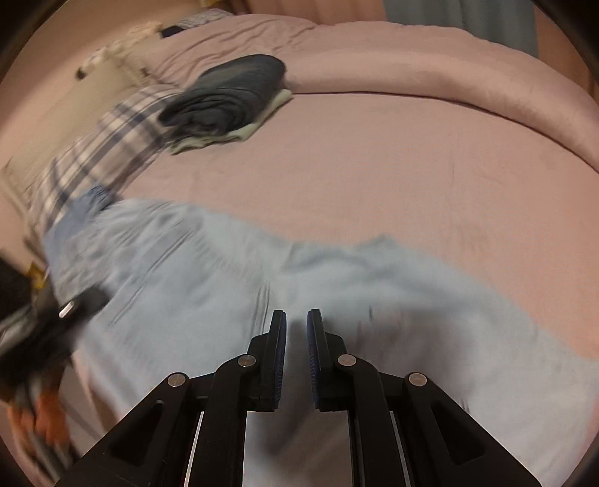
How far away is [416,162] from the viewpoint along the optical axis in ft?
0.697

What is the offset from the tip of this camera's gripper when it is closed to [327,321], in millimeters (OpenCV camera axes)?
(16, 5, 8)

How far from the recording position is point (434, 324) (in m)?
0.124

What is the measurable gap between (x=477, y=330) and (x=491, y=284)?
3.7 cm

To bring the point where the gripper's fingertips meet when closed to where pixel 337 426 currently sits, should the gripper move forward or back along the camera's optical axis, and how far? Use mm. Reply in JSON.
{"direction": "back", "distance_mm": 31}

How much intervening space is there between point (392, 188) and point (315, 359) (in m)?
0.173

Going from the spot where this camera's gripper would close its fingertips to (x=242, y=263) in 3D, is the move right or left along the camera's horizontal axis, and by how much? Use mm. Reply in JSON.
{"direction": "left", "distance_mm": 47}

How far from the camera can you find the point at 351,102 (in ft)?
1.096

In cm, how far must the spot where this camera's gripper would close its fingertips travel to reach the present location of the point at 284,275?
4.7

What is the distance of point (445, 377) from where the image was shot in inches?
4.06

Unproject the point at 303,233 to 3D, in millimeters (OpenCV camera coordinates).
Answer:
(3, -16, 196)

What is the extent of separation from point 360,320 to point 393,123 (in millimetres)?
275

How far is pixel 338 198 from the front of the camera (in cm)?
21.0

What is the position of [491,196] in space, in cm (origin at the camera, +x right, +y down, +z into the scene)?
(18.6, -5.4, 16.2)

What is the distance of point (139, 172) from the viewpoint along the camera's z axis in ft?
1.475

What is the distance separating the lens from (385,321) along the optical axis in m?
0.133

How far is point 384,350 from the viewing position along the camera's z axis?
12.2 centimetres

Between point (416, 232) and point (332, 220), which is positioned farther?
point (332, 220)

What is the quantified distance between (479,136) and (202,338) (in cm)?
38.6

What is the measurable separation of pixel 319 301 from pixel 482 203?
17.4cm

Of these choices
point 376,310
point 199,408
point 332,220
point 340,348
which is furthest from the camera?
point 332,220

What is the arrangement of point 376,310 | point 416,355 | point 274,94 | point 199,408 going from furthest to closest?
point 274,94
point 376,310
point 416,355
point 199,408

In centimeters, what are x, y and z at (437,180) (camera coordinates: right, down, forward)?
(13.6, -7.2, 19.1)

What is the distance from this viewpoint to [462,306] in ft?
0.405

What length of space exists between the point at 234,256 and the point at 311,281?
72 millimetres

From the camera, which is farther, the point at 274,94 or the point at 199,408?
the point at 274,94

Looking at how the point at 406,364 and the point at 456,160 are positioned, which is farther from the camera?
the point at 456,160
